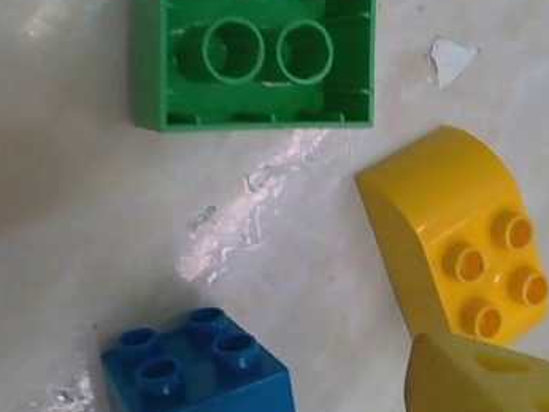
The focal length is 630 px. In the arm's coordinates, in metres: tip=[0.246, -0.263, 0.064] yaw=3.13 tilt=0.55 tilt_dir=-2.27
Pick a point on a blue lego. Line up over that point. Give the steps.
Blue lego: pixel (200, 395)
Spot straight below the gripper: (112, 280)
Offset right in the picture ≈ 0.010 m
Offset up in the picture ≈ -0.016 m
Picture right, in the arm's axes = (cos(yaw), sin(yaw)) = (cos(3.13), sin(3.13)) = (-1.000, 0.012)
Picture up, in the arm's axes = (-sin(yaw), cos(yaw)) = (-0.012, -1.000)
Move = offset right * picture right + offset up * picture up = 0.010 * (-1.000, 0.012) + (-0.016) * (-0.012, -1.000) = (-0.010, 0.016) m
Target = tip + move = (0.246, -0.263) + (-0.010, 0.016) = (0.236, -0.247) m
Length of the move = sqrt((-0.010)^2 + 0.016^2) = 0.019 m
Lined up to begin with (within 0.02 m)? 0.019 < 0.02, so yes
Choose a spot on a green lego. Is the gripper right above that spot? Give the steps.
Green lego: pixel (238, 49)
Spot straight below the gripper: (112, 280)
Offset right in the picture ≈ 0.022 m
Offset up in the picture ≈ 0.051 m
Picture right, in the arm's axes = (cos(yaw), sin(yaw)) = (cos(3.13), sin(3.13)) = (-1.000, 0.012)
Picture up, in the arm's axes = (-sin(yaw), cos(yaw)) = (-0.012, -1.000)
Move = offset right * picture right + offset up * picture up = 0.022 * (-1.000, 0.012) + 0.051 * (-0.012, -1.000) = (-0.023, -0.051) m
Target = tip + move = (0.246, -0.263) + (-0.023, -0.051) = (0.223, -0.314) m
Length of the move = sqrt((-0.023)^2 + (-0.051)^2) = 0.056 m
Lined up (within 0.02 m)? 0.056 >= 0.02, so no
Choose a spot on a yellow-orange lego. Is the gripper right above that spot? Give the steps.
Yellow-orange lego: pixel (443, 202)
Spot straight below the gripper: (112, 280)
Offset right in the picture ≈ 0.076 m
Offset up in the picture ≈ 0.017 m
Picture right, in the arm's axes = (cos(yaw), sin(yaw)) = (cos(3.13), sin(3.13)) = (-1.000, 0.012)
Picture up, in the arm's axes = (-sin(yaw), cos(yaw)) = (-0.012, -1.000)
Move = offset right * picture right + offset up * picture up = 0.076 * (-1.000, 0.012) + 0.017 * (-0.012, -1.000) = (-0.076, -0.016) m
Target = tip + move = (0.246, -0.263) + (-0.076, -0.016) = (0.170, -0.279) m
Length of the move = sqrt((-0.076)^2 + (-0.016)^2) = 0.078 m
Lined up (within 0.02 m)? 0.078 >= 0.02, so no
